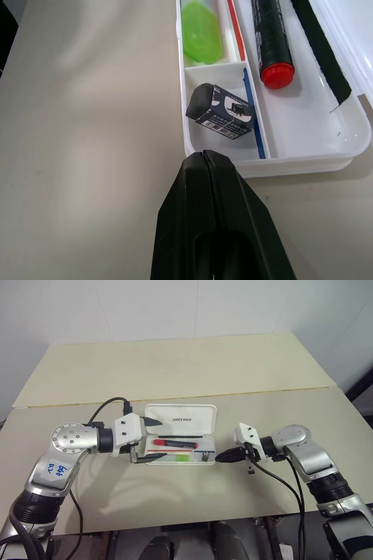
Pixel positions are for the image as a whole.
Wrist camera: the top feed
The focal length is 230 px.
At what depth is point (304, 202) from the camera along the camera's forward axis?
104 millimetres

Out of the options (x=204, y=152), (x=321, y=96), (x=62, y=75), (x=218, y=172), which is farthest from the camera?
(x=62, y=75)

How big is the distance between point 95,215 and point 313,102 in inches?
5.12

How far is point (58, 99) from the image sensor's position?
156 mm

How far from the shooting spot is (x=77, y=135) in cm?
14.0

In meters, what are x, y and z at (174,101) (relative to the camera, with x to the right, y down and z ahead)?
(-0.005, -0.024, 0.140)

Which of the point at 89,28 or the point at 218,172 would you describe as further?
the point at 89,28

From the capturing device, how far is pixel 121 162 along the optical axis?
12.7cm

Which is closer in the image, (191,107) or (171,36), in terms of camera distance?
(191,107)

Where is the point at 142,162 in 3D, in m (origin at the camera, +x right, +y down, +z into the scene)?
(-0.022, 0.012, 0.125)

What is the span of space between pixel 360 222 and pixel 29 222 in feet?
0.524

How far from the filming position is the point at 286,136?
119mm

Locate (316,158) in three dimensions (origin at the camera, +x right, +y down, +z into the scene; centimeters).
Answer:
(5.5, 0.8, 9.5)

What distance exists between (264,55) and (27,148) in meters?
0.151

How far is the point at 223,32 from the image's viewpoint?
151 mm

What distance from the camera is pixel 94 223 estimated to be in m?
0.114

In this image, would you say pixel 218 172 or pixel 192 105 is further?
pixel 192 105

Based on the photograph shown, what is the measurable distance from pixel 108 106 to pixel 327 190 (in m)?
0.130

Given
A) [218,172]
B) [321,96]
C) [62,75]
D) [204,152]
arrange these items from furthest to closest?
1. [62,75]
2. [321,96]
3. [204,152]
4. [218,172]

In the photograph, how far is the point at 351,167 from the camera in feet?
0.355

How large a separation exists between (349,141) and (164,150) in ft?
0.300

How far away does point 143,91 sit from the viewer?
0.484ft

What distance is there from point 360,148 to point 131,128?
0.112 metres
